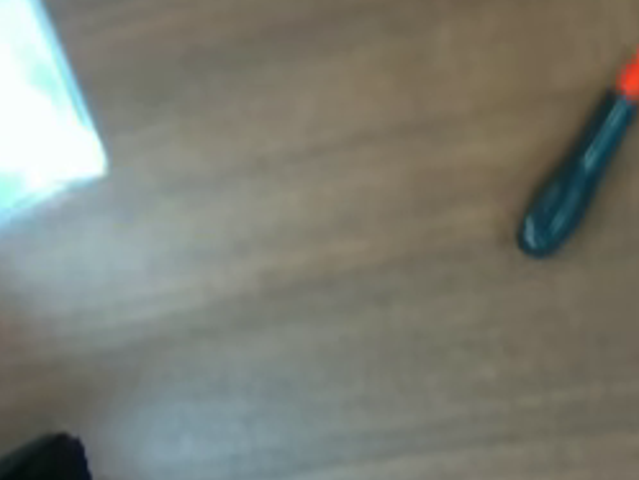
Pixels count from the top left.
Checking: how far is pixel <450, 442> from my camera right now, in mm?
347

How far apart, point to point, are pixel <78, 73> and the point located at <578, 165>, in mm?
247

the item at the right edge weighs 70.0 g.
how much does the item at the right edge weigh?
70.0 g

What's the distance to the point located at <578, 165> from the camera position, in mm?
323

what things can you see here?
a dark handle with a red-orange part, a bright shiny pale object, a black thing in the corner and a brown surface.

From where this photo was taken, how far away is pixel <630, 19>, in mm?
338

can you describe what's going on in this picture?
it's a blurry close view of a brown, wood-look surface. a dark handle with a red-orange part lies near the right edge, and something bright and shiny pokes in at the top left. a bit of something black shows in the bottom left corner.

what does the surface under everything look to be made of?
wood, or something wood-look

